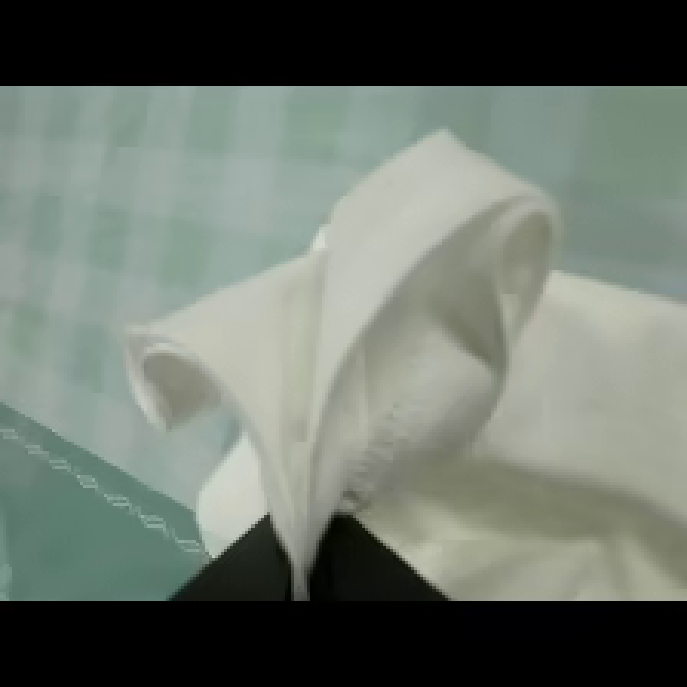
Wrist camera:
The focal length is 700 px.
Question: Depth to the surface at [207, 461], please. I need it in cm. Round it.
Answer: 39 cm

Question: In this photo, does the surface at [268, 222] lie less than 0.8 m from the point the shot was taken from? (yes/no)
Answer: yes

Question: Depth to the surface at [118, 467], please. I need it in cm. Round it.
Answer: 45 cm

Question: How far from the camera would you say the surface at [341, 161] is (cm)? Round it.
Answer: 33 cm

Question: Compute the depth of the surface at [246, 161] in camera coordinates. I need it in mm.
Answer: 378 mm

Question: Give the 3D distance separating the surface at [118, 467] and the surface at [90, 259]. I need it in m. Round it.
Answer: 0.14 m

